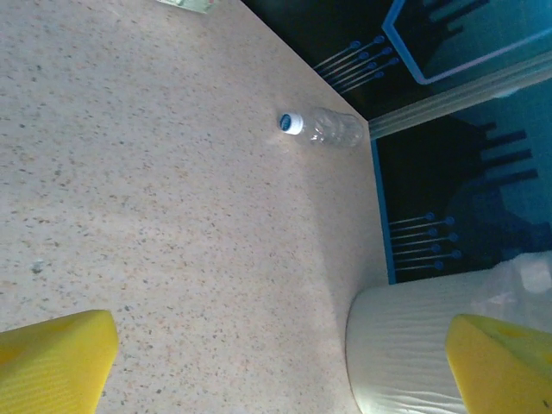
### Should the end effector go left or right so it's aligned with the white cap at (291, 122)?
Looks like right.

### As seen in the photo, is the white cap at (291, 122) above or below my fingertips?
The white cap at (291, 122) appears above the fingertips in the photo.

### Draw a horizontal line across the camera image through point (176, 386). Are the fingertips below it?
No.

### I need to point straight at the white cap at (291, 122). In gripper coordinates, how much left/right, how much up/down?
Move 1.4 centimeters right and 4.0 centimeters down.

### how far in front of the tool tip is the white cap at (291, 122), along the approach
It's 42.0 centimeters.

